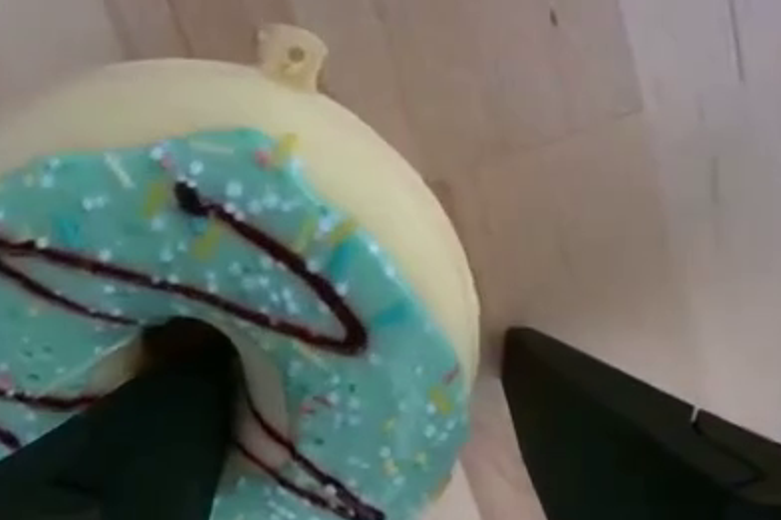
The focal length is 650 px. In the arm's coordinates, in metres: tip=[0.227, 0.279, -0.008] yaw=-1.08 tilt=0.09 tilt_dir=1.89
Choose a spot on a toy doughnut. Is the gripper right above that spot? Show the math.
Toy doughnut: at (377, 379)
Spot straight below the gripper: (387, 362)
Offset right in the picture: about -0.002 m
Offset up in the picture: about 0.015 m (as if seen from straight overhead; perspective puts the point's pixel below the landing spot)
Picture right, in the arm's axes = (cos(yaw), sin(yaw)) = (cos(-1.08), sin(-1.08)) = (0.471, -0.882)
Picture up, in the arm's axes = (-sin(yaw), cos(yaw)) = (0.882, 0.471)
Move = offset right * picture right + offset up * picture up = -0.002 * (0.471, -0.882) + 0.015 * (0.882, 0.471) = (0.012, 0.009) m
Goal = tip + move = (0.227, 0.279) + (0.012, 0.009) = (0.239, 0.288) m
Length of the move = sqrt(0.012^2 + 0.009^2) = 0.015 m
Lined up (within 0.02 m)? 0.015 < 0.02, so yes
